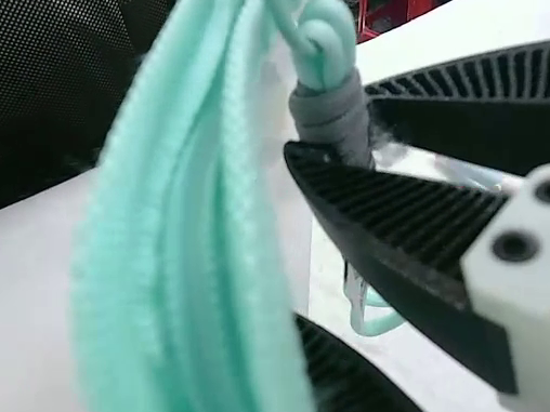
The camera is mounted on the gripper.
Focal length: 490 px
The z-distance from the camera to the point at <53, 45> is 487 mm.
The photo places the point at <36, 331> at a depth of 302 mm.
In terms of distance to the camera, between the point at <460, 248> and the point at <389, 125> the larger belongs to the point at <389, 125>.
The real-world distance between the point at <36, 331> and the point at <220, 384> is approximately 264 mm.
The camera depth at the point at <41, 247> is 350 mm.
Between the point at <449, 214> and the point at <53, 45>, the distance is 493 mm.
The depth of the point at <449, 214> is 87 mm.
